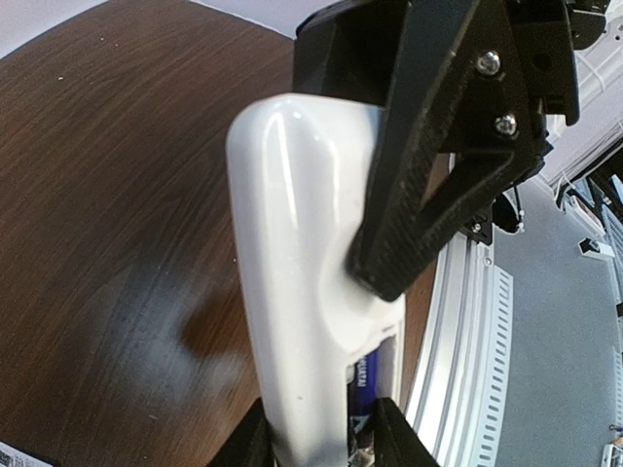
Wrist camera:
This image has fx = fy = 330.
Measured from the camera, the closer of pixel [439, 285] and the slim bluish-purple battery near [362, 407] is the slim bluish-purple battery near [362, 407].
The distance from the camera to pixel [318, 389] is 68 mm.
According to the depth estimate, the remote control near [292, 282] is 62 mm from the camera.
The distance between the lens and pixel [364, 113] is 66 mm.
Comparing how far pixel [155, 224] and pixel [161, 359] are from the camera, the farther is pixel [155, 224].
